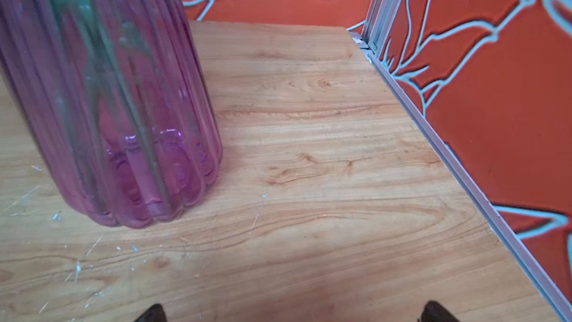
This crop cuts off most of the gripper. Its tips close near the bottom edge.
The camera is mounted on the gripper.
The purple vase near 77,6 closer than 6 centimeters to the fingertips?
no
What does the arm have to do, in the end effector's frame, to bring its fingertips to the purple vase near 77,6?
left by 8.2 centimeters; up by 9.3 centimeters; forward by 5.5 centimeters
